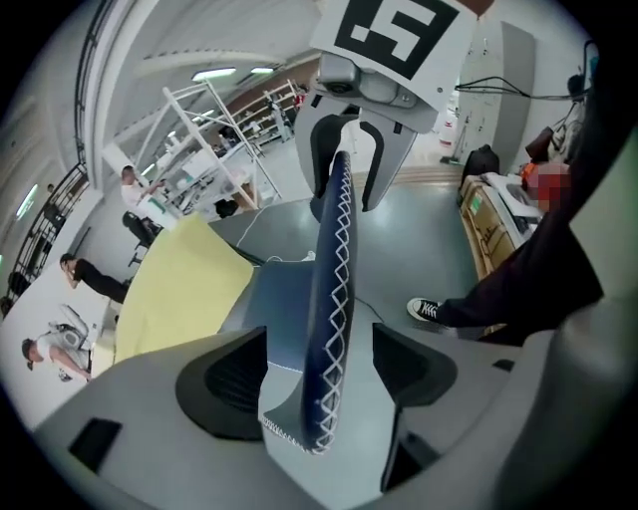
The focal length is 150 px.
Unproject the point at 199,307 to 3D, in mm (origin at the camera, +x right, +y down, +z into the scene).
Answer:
(-549, 251, 549)

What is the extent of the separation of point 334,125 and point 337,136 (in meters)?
0.027

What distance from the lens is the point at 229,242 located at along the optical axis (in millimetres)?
1652

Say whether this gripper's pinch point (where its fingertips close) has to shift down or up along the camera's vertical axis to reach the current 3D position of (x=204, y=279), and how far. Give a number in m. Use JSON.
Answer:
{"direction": "down", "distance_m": 0.073}

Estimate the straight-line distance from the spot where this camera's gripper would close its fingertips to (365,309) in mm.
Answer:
762

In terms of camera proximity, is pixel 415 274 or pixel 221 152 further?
pixel 221 152

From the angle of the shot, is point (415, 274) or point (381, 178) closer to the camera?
point (381, 178)

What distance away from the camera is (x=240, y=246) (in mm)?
1529

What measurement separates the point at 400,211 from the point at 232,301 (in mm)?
1289

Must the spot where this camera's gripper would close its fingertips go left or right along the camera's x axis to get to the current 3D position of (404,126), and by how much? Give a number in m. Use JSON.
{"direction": "right", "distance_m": 0.063}

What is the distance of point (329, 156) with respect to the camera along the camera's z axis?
0.518 feet

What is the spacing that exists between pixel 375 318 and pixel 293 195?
2052 millimetres

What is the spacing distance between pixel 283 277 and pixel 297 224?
3.011 ft

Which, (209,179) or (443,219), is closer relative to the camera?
(443,219)

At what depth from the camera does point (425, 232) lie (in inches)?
35.82

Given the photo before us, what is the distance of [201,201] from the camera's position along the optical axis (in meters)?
2.015

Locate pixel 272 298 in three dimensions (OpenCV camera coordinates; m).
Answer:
(-0.180, 0.171, 0.527)

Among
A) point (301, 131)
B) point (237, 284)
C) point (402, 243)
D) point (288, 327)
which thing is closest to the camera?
point (301, 131)

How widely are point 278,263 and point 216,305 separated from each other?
405 millimetres

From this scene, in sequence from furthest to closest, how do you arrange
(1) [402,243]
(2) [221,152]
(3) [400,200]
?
(2) [221,152] → (3) [400,200] → (1) [402,243]

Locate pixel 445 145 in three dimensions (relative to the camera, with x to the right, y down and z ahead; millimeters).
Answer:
(1780, -1533, 1529)

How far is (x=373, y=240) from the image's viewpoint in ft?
3.360

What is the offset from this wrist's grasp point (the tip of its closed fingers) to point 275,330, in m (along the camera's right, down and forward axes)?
(-0.160, 0.207, 0.346)

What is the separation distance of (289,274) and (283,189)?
2.282 metres

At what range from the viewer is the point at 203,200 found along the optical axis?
1961 millimetres

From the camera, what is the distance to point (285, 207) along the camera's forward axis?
162.2 centimetres

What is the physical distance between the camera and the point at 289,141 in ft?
14.502
